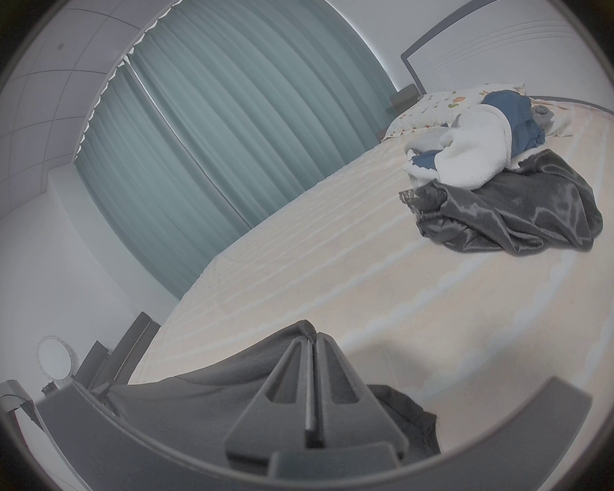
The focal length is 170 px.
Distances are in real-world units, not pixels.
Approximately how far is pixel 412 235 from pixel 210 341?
1.481ft

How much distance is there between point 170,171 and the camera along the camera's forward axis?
1.27m

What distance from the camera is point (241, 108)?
107.8cm

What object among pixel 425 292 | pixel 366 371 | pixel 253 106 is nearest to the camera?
pixel 366 371

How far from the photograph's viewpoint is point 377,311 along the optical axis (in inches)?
6.79

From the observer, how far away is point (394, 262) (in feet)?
0.69

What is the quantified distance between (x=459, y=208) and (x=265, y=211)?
4.784 feet

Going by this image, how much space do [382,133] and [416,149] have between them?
1.10m

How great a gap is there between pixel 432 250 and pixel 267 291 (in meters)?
0.31

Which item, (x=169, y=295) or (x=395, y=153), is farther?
(x=169, y=295)

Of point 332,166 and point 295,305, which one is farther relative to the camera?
point 332,166

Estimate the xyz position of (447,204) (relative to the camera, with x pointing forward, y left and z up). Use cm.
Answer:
(15.8, -15.8, 4.6)

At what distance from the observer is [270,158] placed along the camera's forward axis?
127.7 centimetres

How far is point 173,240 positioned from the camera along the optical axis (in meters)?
1.61

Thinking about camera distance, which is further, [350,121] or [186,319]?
[350,121]

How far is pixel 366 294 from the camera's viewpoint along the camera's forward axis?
0.655ft

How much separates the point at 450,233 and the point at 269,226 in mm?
835

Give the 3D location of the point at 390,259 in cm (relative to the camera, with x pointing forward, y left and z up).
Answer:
(21.8, -11.3, -1.9)

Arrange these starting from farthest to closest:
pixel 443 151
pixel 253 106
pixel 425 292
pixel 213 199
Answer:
pixel 213 199 → pixel 253 106 → pixel 443 151 → pixel 425 292

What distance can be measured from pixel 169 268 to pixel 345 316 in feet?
7.86

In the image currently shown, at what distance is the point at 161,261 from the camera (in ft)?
5.70

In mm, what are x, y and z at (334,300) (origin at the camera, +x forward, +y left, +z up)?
(226, -37, -74)

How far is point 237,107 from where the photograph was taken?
1070 millimetres
